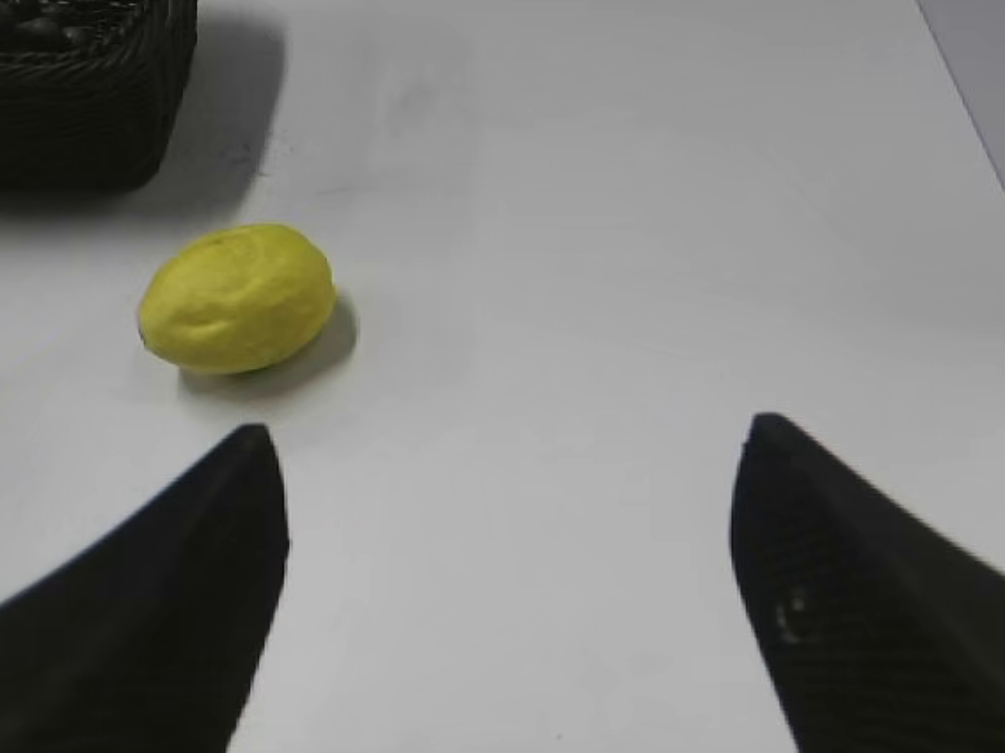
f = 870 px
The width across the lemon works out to 7.8 centimeters.
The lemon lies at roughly 35.3 centimeters from the camera.
